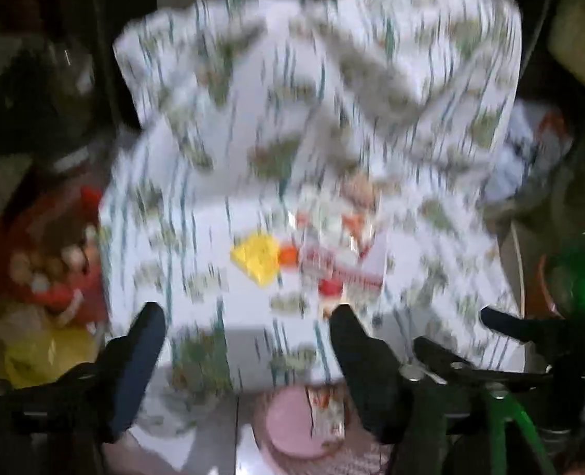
Point to a red-and-white wrapper. Answer: column 343, row 269
Quick one: how much further out is point column 484, row 146 than point column 352, row 90 in inches? Answer: Estimated 4.4 in.
In three-dimensional space, how far apart are point column 450, row 269 and point column 464, row 61 in inches? Answer: Roughly 11.9 in.
Where in the image can you see the patterned tablecloth? Answer: column 195, row 243
Point to a printed wrapper. Answer: column 327, row 414
